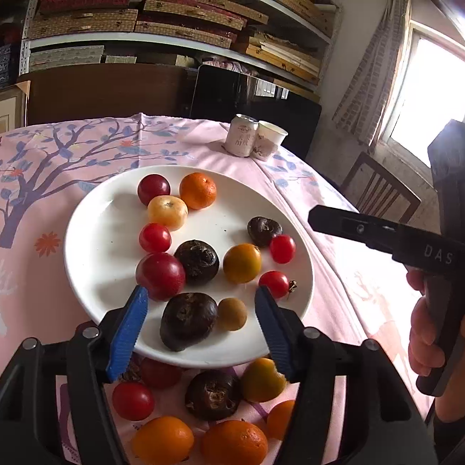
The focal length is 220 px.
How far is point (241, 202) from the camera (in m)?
0.302
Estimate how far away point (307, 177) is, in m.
0.467
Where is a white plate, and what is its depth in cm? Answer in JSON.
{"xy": [104, 243], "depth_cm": 20.8}
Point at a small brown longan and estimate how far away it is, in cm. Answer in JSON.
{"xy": [231, 314], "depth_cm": 16.7}
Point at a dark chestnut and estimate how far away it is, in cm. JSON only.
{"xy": [188, 320], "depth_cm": 14.0}
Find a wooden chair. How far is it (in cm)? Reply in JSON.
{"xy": [379, 189], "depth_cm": 69.7}
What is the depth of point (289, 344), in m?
0.071
